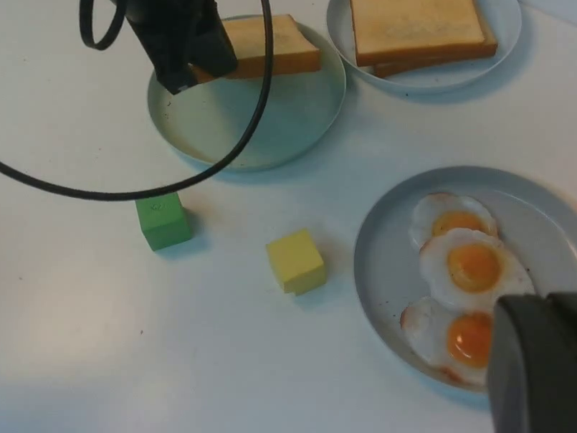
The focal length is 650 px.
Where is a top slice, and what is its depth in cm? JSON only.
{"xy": [411, 1], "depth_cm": 61.7}
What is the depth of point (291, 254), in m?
0.49
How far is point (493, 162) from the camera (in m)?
0.56
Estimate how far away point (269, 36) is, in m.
0.53
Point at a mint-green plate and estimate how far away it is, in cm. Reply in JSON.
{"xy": [201, 116], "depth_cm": 60.7}
